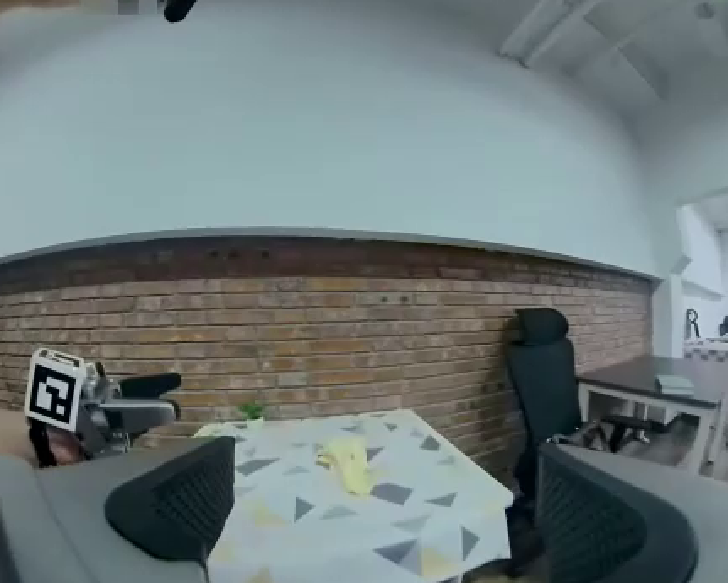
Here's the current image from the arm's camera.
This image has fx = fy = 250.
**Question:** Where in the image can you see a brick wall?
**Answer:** 345,323

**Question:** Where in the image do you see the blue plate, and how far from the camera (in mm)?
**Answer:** Blue plate not found

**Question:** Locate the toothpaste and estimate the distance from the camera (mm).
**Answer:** No toothpaste in view

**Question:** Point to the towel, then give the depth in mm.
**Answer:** 345,465, 556 millimetres

